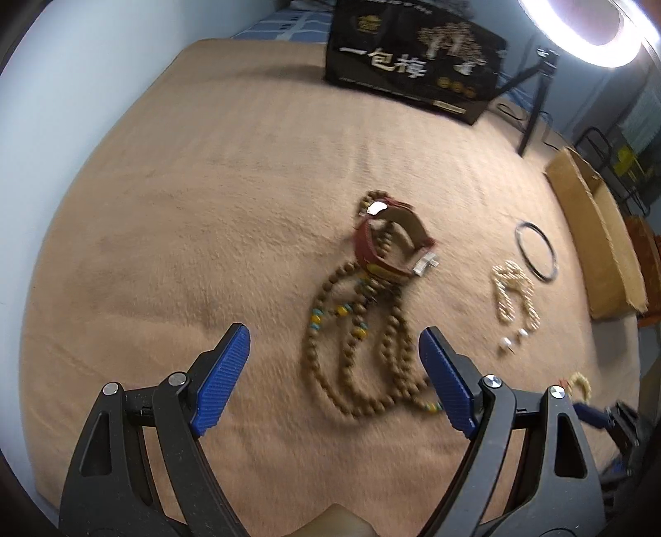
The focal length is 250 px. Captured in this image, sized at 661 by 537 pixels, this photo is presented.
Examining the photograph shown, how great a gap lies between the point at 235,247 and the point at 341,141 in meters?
0.141

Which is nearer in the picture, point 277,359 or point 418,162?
point 277,359

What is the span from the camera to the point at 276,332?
0.146 metres

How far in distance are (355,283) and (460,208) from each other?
5.03 inches

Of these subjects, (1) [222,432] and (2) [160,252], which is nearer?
(1) [222,432]

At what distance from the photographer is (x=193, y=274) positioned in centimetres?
15.2

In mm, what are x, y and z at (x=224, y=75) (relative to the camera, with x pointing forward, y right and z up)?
(265, -150, 260)

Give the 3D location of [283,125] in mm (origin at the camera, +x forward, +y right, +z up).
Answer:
(224, -47, 133)

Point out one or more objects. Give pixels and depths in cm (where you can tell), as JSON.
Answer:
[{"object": "brown-strapped watch", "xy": [392, 248], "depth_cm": 18.1}, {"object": "long brown bead necklace", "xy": [363, 351]}]

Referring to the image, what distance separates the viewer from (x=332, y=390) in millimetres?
133

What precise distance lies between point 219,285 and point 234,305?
1.7cm

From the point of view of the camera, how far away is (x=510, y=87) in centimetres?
27.7

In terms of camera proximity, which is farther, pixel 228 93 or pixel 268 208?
pixel 228 93

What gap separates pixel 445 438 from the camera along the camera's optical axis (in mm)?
128

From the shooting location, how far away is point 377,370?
144 mm

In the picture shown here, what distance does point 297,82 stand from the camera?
10.61 inches

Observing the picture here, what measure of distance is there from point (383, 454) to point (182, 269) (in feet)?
0.583

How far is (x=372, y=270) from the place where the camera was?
152mm
